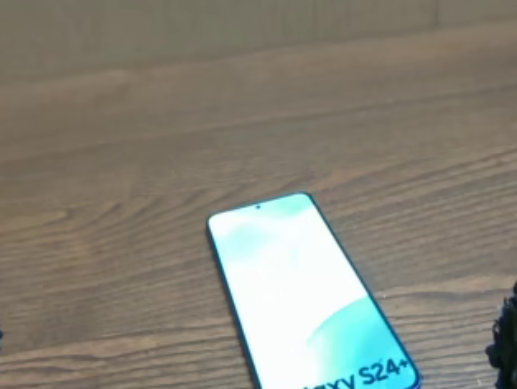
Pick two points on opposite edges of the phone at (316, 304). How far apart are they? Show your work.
Physical size ~ 7.3 cm
Edge pixels: (239, 330), (366, 289)
Apparent size = sqrt((366 - 239)**2 + (330 - 289)**2) = 133 px
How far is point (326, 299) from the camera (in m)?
0.29
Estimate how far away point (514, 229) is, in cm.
33.7
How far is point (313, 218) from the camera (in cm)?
34.7
